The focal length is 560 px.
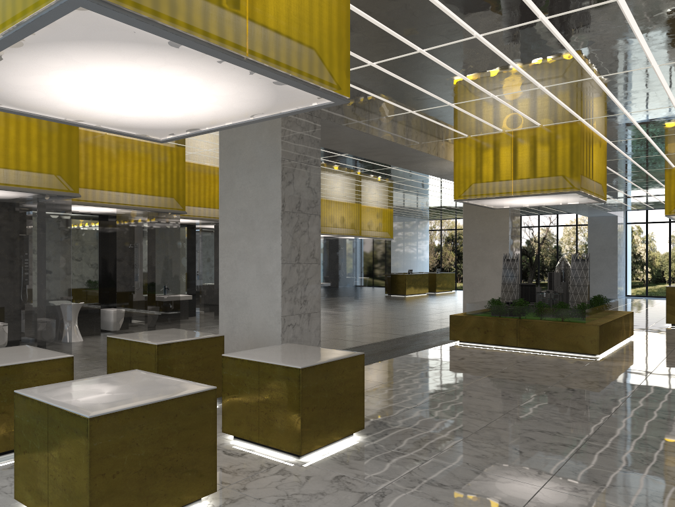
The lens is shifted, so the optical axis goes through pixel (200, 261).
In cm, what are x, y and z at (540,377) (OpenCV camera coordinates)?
(710, 240, 1176)

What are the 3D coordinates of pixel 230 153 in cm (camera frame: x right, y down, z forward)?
(62, -223, 1159)

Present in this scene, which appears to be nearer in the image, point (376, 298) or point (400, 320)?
point (400, 320)

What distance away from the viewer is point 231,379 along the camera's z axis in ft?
24.6

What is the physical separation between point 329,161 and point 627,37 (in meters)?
11.2

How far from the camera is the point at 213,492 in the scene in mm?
5630

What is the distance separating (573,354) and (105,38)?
15.1 meters

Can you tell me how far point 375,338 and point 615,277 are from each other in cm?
2867

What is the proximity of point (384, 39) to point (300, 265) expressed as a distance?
4.33 metres

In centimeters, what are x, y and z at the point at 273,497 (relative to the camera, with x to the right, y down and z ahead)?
(73, 241, 576)

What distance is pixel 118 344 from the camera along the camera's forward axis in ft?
30.3

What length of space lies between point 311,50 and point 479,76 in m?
6.69

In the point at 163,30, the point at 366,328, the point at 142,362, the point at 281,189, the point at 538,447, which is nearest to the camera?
the point at 163,30

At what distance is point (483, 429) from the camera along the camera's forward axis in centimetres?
811

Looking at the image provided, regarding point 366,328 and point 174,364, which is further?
point 366,328

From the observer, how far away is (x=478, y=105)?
1262 cm

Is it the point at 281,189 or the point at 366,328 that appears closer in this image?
the point at 281,189

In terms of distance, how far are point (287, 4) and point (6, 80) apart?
2.76m

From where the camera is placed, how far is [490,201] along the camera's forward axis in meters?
16.4

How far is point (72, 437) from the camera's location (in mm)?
4751

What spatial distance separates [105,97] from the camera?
19.6 ft

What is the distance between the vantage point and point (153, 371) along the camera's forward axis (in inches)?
339

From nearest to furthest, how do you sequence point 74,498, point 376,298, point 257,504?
point 74,498 < point 257,504 < point 376,298
